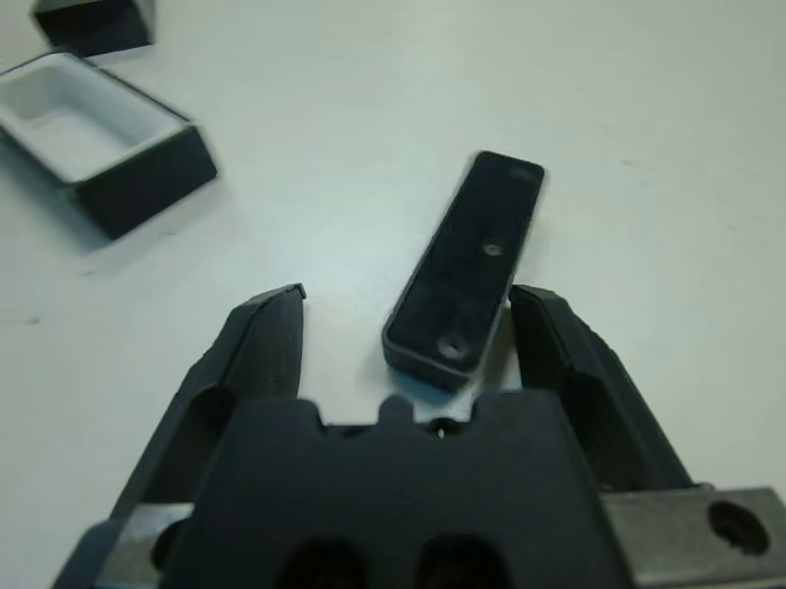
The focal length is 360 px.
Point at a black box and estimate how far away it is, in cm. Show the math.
Pixel: (93, 27)
Edges: (39, 27), (154, 27)
Apparent span = 154 - 39 = 115 px
Real span: about 5.4 cm
Distance from the camera = focal length * real span / apparent span = 360 * 5.4 / 115 = 16.9 cm
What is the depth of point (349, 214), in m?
0.137
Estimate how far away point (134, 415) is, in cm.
10.2
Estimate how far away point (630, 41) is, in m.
0.192
